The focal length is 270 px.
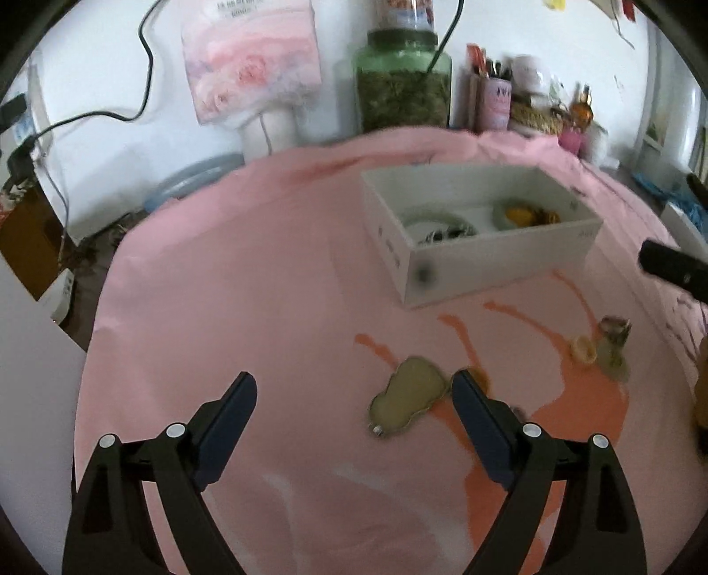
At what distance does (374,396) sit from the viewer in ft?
0.424

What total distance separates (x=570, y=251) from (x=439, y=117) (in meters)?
0.223

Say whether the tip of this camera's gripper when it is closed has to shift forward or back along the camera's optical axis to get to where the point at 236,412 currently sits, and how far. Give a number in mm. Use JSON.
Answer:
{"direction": "back", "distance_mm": 46}

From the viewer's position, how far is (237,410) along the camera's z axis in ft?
0.282

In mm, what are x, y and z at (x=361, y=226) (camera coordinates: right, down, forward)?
(5, -58, 208)

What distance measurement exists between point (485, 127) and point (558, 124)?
13.1 cm

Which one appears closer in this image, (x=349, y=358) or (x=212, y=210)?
(x=349, y=358)

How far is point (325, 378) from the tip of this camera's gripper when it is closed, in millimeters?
17

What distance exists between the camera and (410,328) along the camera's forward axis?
152mm

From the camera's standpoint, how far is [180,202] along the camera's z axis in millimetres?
220

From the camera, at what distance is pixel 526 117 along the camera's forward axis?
28.2 cm

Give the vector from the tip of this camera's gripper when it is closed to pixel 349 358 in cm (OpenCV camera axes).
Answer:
(-0.3, -0.4, 1.2)

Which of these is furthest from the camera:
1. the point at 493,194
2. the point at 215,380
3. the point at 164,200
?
the point at 164,200

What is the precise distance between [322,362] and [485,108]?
0.407 m

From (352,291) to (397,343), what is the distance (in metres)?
0.045

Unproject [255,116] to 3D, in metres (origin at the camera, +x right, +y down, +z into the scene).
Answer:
(-0.101, -0.185, 0.216)

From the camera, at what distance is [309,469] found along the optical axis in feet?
0.351

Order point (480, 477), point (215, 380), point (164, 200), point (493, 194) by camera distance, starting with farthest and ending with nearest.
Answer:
point (164, 200) → point (493, 194) → point (215, 380) → point (480, 477)

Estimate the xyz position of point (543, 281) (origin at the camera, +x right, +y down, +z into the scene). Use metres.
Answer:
(0.141, -0.014, 0.168)

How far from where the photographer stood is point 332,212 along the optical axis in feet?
0.725

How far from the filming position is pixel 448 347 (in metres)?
0.144

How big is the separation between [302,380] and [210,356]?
0.061m

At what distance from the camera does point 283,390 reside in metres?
0.133

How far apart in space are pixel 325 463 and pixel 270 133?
0.293m

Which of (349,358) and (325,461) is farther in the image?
(349,358)

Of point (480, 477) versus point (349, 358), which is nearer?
point (480, 477)

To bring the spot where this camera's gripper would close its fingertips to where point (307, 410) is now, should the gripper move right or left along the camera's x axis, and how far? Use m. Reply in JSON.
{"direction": "left", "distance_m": 0.023}
